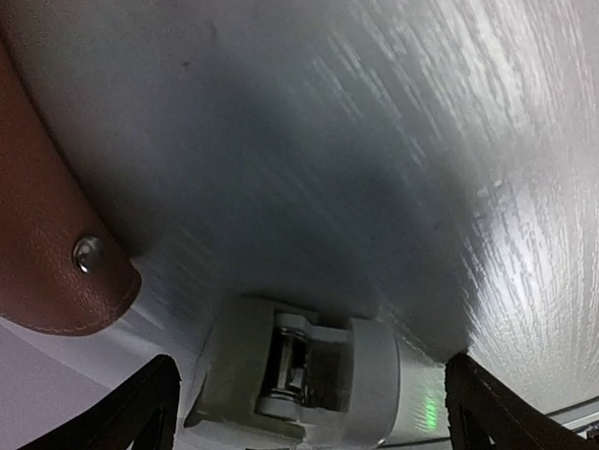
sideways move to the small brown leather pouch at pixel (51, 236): 45mm to the left.
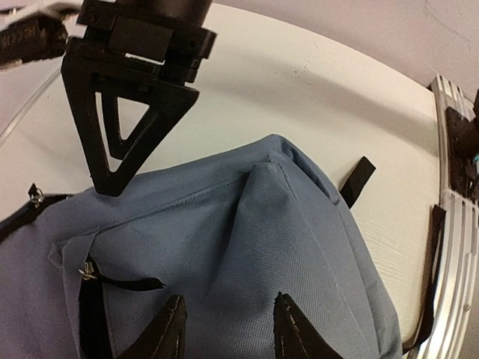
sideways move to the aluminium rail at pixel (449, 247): 316mm to the right.
